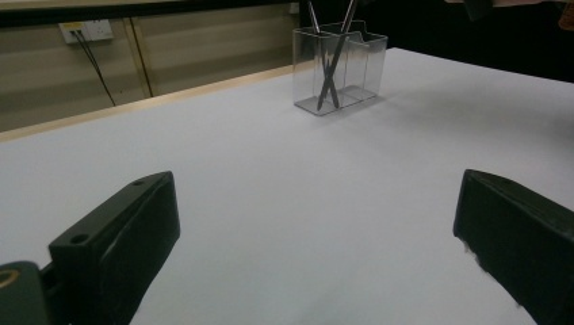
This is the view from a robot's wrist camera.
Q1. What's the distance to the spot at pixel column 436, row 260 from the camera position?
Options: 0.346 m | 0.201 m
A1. 0.201 m

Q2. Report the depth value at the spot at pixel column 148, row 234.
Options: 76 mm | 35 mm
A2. 76 mm

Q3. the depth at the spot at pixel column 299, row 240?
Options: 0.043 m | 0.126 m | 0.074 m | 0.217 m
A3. 0.217 m

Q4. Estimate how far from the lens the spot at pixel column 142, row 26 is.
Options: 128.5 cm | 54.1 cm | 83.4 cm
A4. 128.5 cm

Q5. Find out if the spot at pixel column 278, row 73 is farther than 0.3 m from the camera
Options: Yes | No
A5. Yes

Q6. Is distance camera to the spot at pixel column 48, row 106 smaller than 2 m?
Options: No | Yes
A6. Yes

